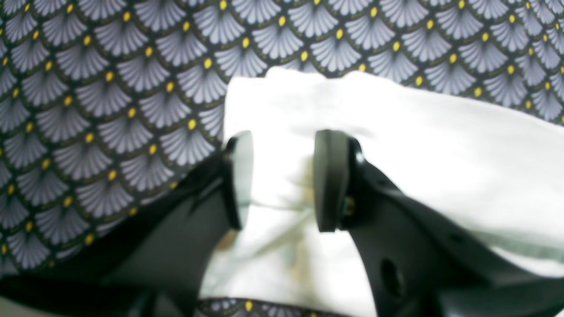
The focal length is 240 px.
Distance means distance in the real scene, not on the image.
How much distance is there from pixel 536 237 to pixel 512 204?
0.084ft

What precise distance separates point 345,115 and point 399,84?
0.144 feet

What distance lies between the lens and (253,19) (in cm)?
15.5

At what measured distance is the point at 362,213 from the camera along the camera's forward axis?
0.085m

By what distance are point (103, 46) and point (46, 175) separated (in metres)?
0.086

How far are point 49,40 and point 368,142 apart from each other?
0.211 meters

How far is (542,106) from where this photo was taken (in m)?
0.159

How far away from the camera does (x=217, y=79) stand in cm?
15.1

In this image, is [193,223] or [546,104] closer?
[193,223]

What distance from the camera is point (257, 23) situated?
0.155m

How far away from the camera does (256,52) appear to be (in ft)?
0.504

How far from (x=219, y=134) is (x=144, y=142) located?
0.149 feet

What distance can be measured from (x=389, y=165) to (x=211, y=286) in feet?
0.422

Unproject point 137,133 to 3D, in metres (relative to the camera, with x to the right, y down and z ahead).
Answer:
(-0.092, -0.017, 0.146)

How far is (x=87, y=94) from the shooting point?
0.146 m

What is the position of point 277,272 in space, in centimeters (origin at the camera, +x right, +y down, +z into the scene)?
(-0.5, 6.6, 14.1)

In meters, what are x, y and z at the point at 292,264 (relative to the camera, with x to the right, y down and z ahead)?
(0.003, 0.061, 0.141)

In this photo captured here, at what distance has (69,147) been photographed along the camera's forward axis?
14.3cm

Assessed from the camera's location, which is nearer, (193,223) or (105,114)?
(193,223)

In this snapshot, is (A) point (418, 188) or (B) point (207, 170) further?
(A) point (418, 188)

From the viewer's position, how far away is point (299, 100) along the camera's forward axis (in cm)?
14.9
